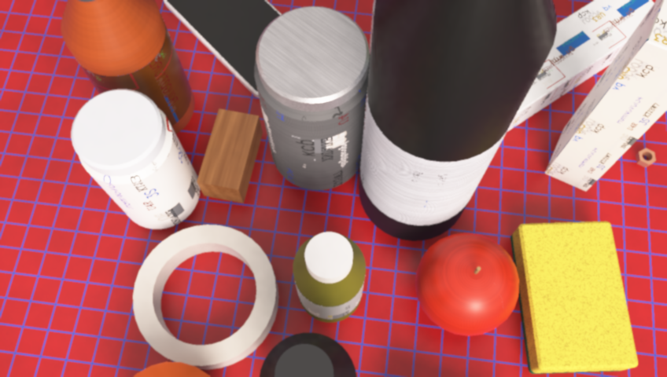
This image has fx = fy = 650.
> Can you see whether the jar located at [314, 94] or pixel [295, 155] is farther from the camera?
pixel [295, 155]
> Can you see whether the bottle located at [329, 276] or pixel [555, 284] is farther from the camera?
pixel [555, 284]
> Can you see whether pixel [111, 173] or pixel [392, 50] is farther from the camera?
pixel [111, 173]
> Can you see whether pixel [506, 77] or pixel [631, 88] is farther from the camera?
pixel [631, 88]
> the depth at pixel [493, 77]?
0.294m
